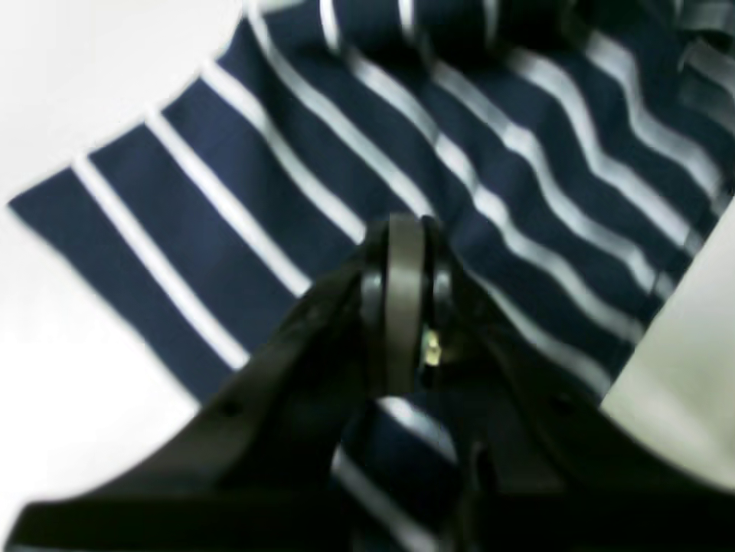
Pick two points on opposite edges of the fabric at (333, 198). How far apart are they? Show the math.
Real size ≈ 29.6 cm
Edge pixels: (11, 202), (732, 195)
Size in pixels = √((732 - 11)² + (202 - 195)²) = 721 px
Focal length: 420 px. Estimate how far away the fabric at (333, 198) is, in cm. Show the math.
Depth = focal length · real size / size in pixels = 420 · 29.6 / 721 = 17.2 cm
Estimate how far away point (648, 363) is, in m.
0.175
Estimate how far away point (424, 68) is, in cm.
18.1
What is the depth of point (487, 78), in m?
0.185
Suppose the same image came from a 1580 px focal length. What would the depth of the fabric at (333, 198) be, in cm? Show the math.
Depth = focal length · real size / size in pixels = 1580 · 29.6 / 721 = 64.9 cm
